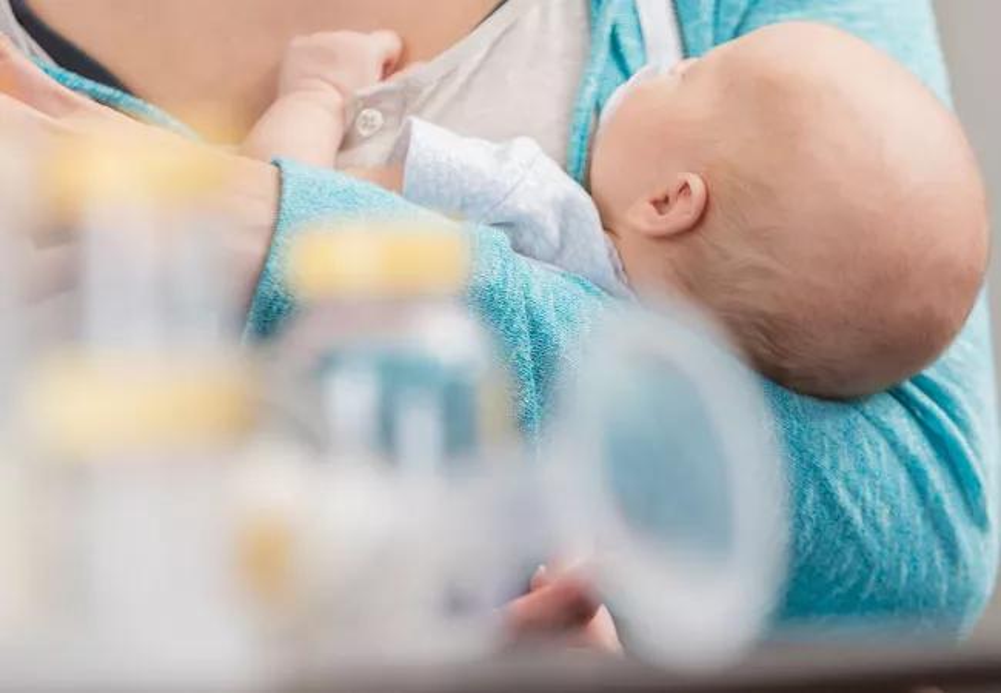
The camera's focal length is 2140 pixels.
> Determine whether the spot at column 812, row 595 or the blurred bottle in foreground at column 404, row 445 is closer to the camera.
The blurred bottle in foreground at column 404, row 445 is nearer.
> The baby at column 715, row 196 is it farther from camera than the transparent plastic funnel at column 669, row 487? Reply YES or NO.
YES
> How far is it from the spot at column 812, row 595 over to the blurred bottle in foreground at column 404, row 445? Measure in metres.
The distance is about 0.237 m.
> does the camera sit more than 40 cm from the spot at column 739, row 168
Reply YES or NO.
YES
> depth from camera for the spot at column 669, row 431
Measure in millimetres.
The depth is 464 mm.
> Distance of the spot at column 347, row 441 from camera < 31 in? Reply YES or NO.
YES
